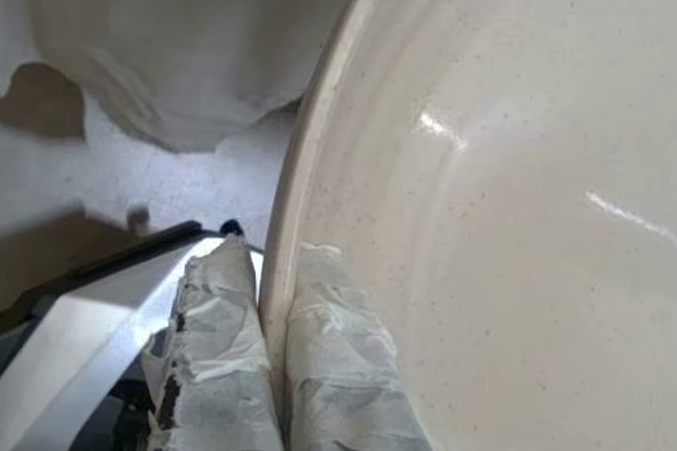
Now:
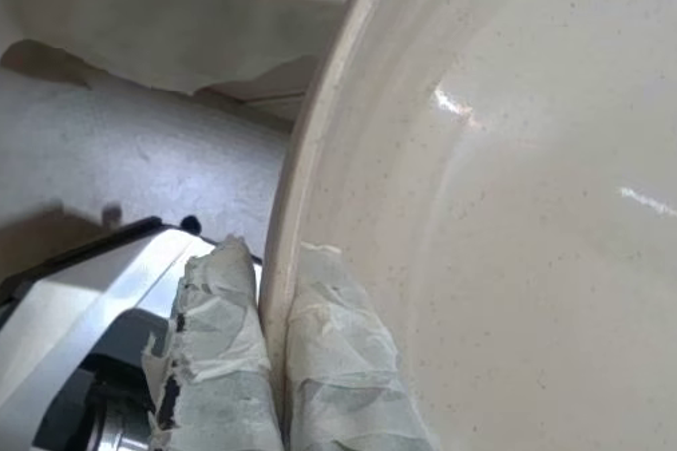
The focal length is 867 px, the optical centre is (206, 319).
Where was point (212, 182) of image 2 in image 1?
[249, 182]
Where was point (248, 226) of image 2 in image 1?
hidden
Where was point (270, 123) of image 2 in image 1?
hidden
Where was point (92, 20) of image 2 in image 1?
out of view
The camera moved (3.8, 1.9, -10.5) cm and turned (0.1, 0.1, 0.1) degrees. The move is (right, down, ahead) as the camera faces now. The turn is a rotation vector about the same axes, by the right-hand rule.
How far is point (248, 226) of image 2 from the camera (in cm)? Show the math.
Same point in image 1: hidden, so can't triangulate
Depth by eye ≈ 112.5 cm
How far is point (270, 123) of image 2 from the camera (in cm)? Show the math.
Same point in image 1: hidden, so can't triangulate
Depth by eye ≈ 109.2 cm
